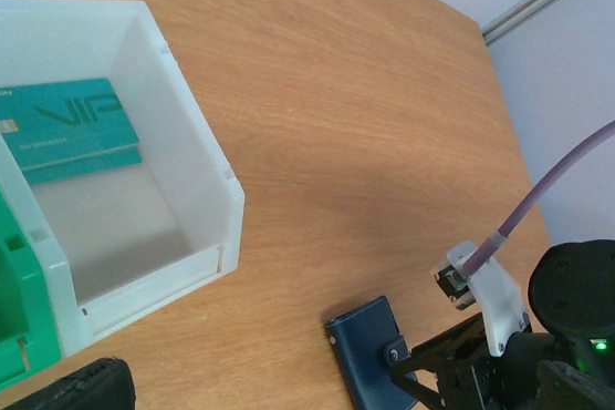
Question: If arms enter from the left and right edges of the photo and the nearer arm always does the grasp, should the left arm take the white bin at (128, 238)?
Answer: yes

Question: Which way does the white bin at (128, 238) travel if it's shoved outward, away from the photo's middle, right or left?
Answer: left

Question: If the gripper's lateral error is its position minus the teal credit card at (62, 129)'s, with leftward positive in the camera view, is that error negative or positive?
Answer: negative

